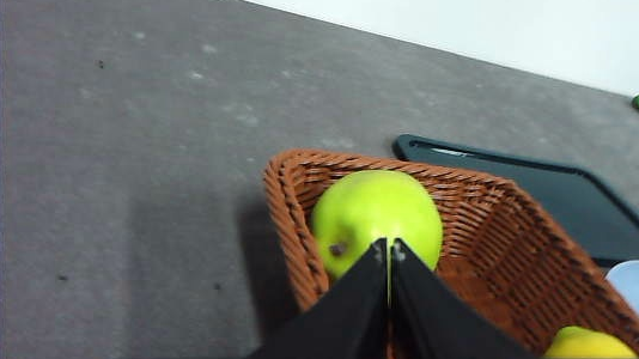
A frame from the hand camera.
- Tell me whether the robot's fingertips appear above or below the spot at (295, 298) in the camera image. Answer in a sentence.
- In the camera image, the robot's fingertips are above the spot at (295, 298).
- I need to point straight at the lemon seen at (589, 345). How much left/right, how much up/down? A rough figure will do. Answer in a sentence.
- The offset is 0.10 m right and 0.11 m down.
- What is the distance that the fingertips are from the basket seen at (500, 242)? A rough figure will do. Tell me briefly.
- 0.26 m away.
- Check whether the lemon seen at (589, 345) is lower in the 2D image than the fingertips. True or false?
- True.
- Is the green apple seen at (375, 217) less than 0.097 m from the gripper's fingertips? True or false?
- false
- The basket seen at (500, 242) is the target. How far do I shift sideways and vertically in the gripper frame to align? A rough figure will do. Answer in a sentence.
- Aligning the claw with the basket seen at (500, 242) in the tool frame takes 0.08 m right and 0.12 m down.
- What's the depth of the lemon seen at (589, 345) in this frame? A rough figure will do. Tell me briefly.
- Close to 0.26 m.
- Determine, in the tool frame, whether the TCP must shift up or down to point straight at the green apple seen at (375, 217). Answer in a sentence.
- To aim directly at the green apple seen at (375, 217), the end effector must shift, in its own frame, down.
